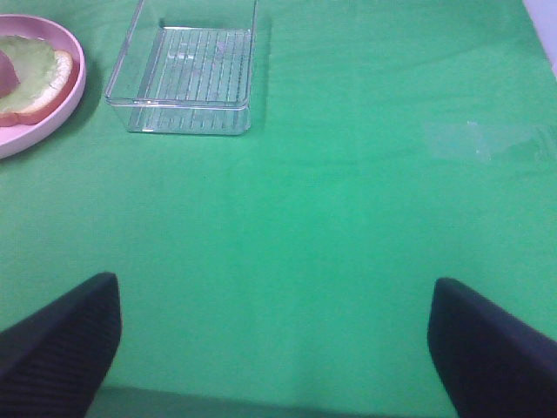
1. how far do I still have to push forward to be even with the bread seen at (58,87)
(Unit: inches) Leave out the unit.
13.6
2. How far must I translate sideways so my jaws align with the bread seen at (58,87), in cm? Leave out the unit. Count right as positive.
-21.0
